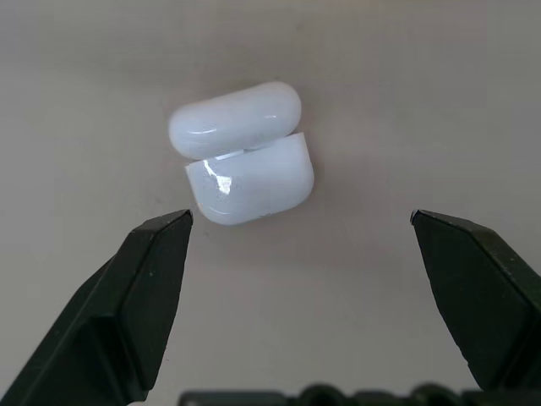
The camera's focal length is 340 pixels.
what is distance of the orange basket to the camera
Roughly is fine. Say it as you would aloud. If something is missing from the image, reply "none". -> none
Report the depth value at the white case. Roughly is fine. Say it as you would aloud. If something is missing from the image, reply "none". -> five inches
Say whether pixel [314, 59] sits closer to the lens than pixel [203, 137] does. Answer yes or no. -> no
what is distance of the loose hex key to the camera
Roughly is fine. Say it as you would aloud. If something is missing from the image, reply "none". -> none
